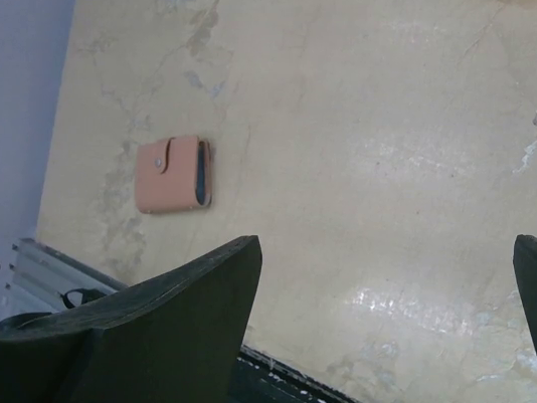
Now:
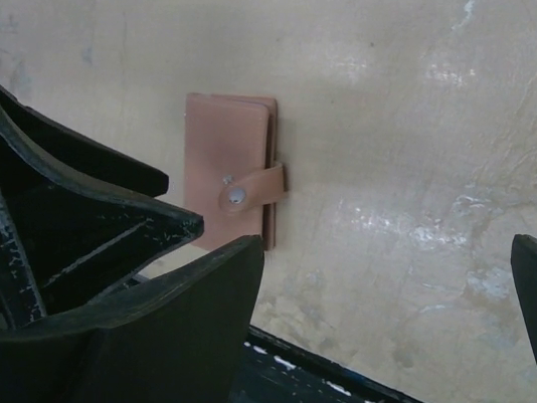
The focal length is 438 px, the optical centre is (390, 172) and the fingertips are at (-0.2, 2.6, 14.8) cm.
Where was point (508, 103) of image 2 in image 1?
out of view
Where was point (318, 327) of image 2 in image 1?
[388, 389]
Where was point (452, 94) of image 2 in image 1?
[510, 217]
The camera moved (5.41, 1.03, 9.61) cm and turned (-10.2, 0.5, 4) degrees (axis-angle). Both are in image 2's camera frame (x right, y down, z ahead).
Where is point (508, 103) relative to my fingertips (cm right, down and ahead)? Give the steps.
Match in image 1: out of view, so can't triangulate
Depth by eye ≈ 21.8 cm
Right of the camera = (x - centre x) × depth / focal length = (508 - 390) × 21.8 / 438 = 5.9 cm
Down from the camera = (y - centre y) × depth / focal length = (103 - 172) × 21.8 / 438 = -3.4 cm
Offset = (right, down, depth) - fingertips = (5.9, -3.4, 21.8) - (-0.2, 2.6, 14.8) = (6.1, -6.0, 7.0) cm
Between the fingers? no
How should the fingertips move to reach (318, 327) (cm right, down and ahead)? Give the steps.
Match in image 1: (388, 389)
Lens distortion: small
Corrected for the turn = (388, 389) rotated by (10.2, -0.5, -4) degrees = (396, 299)
Parallax in x = 396 - 318 = 78 px
Pixels from centre = 396 - 390 = 6 px
Depth = (focal length × move right - pixels from centre × move ahead) / parallax = (438 × 5.41 - 6 × 9.61) / 78 = (2369.58 - 57.66) / 78 = 2311.92 / 78 = 29.6 cm
Right of the camera = (x - centre x) × depth / focal length = (318 - 390) × 29.6 / 438 = -4.9 cm
Down from the camera = (y - centre y) × depth / focal length = (327 - 172) × 29.6 / 438 = 10.5 cm
Offset = (right, down, depth) - fingertips = (-4.9, 10.5, 29.6) - (-0.2, 2.6, 14.8) = (-4.7, 7.9, 14.8) cm
Between the fingers? no
